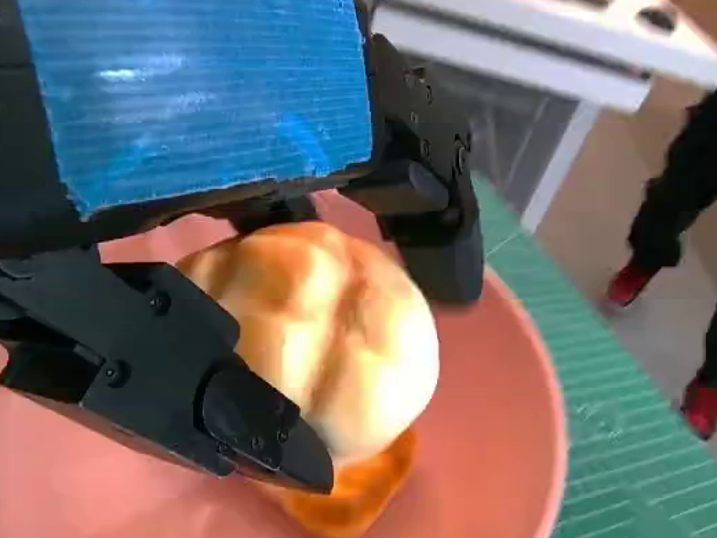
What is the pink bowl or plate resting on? It is resting on a green surface with light lines.
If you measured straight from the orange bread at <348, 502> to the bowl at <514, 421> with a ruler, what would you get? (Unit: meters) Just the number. 0.072
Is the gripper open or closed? The gripper is partly open, with its fingers apart around an object.
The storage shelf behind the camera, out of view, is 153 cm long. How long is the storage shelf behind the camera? 153 cm
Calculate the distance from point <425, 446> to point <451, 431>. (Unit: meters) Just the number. 0.014
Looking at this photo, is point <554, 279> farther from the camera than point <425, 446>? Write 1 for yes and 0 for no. 1
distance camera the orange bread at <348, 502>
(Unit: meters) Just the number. 0.207
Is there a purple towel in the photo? No, there isn't.
